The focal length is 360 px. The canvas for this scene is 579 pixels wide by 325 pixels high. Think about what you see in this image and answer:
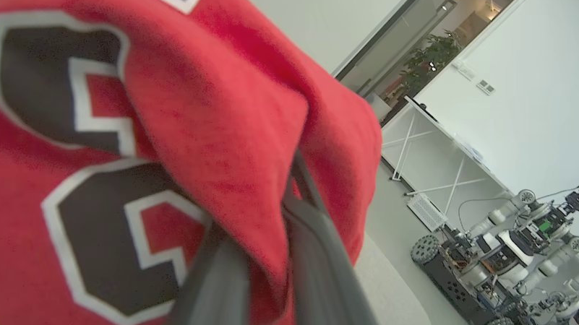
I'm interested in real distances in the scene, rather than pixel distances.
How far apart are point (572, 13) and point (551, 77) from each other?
23.68 inches

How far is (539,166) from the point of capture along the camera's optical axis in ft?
9.923

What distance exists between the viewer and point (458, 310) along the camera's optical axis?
2.130 metres

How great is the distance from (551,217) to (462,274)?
1.875 ft

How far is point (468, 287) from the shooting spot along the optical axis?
2.138m

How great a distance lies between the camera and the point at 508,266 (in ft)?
6.728

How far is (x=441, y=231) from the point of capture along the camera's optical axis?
2.956 m

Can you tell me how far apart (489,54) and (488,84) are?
0.976 feet

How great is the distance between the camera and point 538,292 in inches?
97.12

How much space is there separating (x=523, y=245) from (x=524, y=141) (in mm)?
1432

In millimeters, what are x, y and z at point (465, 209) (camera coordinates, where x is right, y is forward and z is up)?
(1539, 3221, -404)

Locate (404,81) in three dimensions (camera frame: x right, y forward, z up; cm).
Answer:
(137.6, 431.3, 98.2)

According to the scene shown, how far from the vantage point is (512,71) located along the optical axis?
3.285m

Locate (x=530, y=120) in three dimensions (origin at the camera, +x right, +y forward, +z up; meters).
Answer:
(2.054, 3.126, 0.365)

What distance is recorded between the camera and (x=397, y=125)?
12.116ft

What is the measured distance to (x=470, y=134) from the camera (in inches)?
131.91

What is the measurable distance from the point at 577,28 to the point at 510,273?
2365mm
